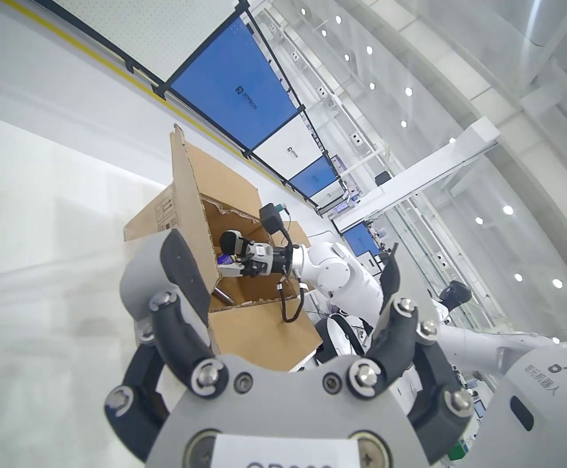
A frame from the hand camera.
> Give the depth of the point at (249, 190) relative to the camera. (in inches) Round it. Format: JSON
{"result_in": 24}
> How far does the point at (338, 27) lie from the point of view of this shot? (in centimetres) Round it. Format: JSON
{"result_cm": 592}
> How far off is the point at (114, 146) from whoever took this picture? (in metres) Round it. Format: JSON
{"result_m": 1.28}
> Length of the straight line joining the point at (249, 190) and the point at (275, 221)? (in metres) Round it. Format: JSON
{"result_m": 0.28}
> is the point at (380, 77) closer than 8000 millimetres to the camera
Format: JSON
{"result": true}
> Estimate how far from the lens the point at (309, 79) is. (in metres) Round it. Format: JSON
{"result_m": 5.74}
